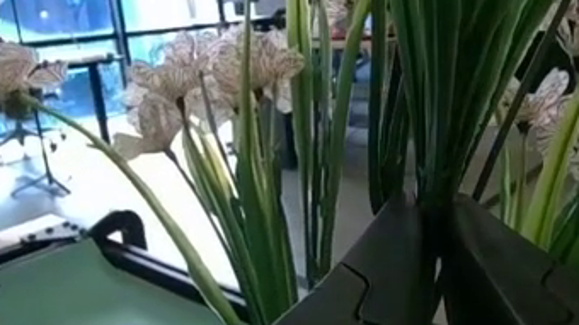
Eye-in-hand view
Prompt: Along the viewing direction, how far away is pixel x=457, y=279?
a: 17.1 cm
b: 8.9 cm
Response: b

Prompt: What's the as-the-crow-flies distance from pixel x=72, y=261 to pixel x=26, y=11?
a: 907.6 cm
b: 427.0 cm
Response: b

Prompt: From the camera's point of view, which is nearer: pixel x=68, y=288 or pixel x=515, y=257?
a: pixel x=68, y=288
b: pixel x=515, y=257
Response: b

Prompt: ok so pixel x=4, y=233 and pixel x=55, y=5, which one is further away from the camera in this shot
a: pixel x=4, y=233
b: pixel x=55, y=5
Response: b

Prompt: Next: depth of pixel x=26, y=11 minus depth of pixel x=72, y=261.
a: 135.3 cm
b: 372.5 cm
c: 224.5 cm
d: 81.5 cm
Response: b

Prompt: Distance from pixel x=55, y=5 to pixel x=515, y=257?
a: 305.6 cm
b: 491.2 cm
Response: b

